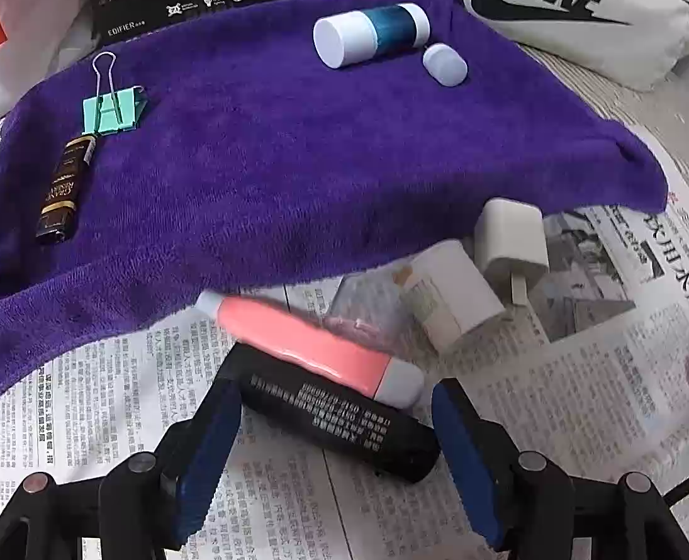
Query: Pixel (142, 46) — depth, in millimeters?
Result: 212 millimeters
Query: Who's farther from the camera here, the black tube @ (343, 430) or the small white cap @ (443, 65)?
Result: The small white cap
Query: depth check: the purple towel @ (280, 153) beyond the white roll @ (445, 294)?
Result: Yes
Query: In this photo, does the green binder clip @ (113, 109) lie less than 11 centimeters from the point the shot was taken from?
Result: No
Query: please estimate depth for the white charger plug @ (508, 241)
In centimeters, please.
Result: 13.5 centimeters
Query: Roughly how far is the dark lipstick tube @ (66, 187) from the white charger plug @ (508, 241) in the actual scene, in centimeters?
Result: 21.6 centimeters
